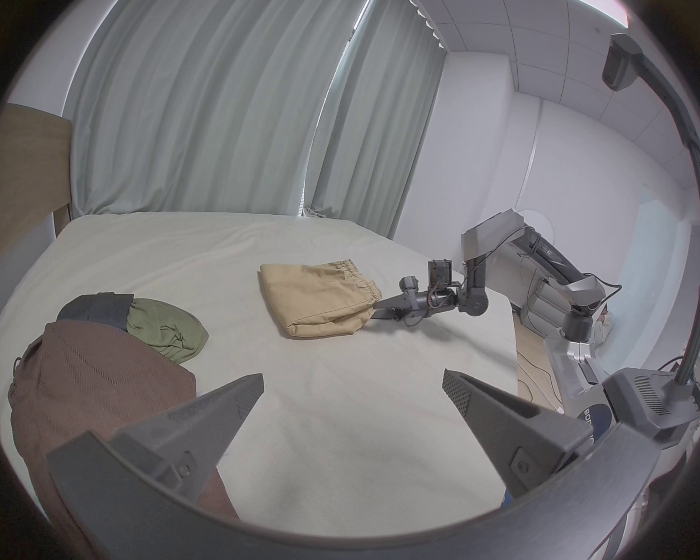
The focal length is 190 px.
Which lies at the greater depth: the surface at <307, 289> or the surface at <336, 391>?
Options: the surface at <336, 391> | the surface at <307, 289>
the surface at <307, 289>
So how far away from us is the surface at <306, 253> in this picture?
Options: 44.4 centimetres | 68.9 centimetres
68.9 centimetres
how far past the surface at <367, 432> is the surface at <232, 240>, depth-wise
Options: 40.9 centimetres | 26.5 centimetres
40.9 centimetres
